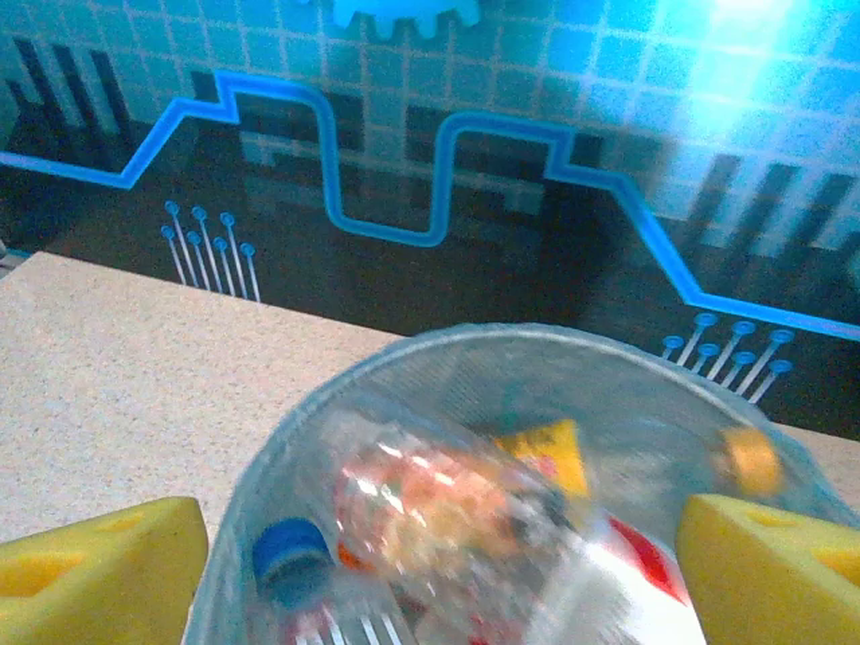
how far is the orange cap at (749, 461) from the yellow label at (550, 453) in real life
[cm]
8.6
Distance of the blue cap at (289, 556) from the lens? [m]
0.207
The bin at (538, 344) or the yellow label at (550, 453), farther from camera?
bin
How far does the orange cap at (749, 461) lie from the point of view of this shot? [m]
0.229
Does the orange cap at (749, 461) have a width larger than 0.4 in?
Yes
